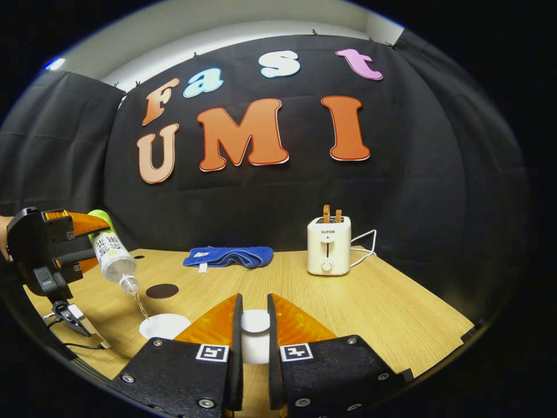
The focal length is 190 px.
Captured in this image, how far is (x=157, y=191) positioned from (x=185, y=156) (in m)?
0.238

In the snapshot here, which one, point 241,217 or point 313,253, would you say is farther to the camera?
point 241,217

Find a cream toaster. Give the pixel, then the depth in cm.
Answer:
[327, 248], 44.9 cm

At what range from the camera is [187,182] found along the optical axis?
2.324ft

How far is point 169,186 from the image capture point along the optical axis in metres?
0.720

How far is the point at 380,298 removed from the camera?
30.4cm

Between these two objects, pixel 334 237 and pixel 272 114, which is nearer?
pixel 334 237

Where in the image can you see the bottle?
(111,258)

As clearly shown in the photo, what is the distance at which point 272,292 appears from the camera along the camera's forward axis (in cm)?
40.5

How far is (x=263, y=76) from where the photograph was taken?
60.7 cm

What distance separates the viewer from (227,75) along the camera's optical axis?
63.4cm

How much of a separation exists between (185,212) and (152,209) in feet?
0.663

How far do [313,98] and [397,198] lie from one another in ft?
1.681

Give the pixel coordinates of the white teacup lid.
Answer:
(255, 327)

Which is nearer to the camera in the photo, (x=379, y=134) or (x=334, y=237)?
(x=334, y=237)

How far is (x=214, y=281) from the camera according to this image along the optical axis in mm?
472

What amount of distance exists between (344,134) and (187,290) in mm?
742

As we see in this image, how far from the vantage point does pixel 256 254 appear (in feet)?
1.983

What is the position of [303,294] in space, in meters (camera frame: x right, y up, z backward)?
(0.063, -0.221, -0.381)

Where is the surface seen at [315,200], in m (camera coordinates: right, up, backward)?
(0.134, 0.034, -0.648)
